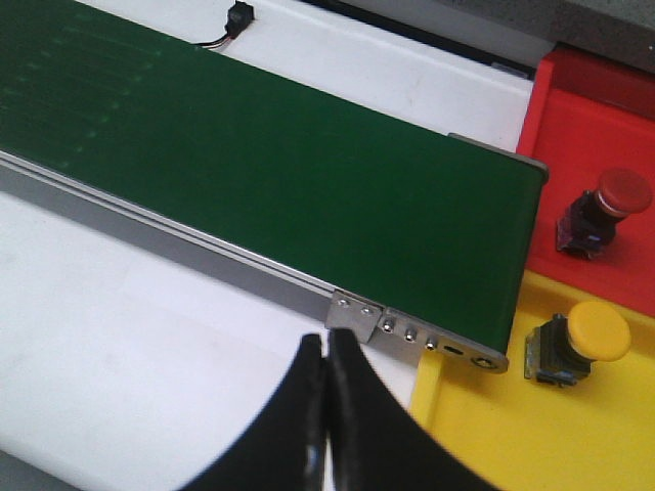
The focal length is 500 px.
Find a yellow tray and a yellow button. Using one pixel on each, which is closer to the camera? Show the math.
Yellow tray: pixel (528, 435), depth ≈ 34.8 cm
Yellow button: pixel (599, 332), depth ≈ 30.9 cm
Depths: 30.9 < 34.8
Answer: yellow button
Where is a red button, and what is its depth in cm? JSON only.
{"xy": [624, 189], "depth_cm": 36.1}
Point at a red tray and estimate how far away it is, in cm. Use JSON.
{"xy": [590, 120], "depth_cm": 49.6}
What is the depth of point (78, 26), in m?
0.41
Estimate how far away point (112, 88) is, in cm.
37.9
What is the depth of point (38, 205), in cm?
40.6
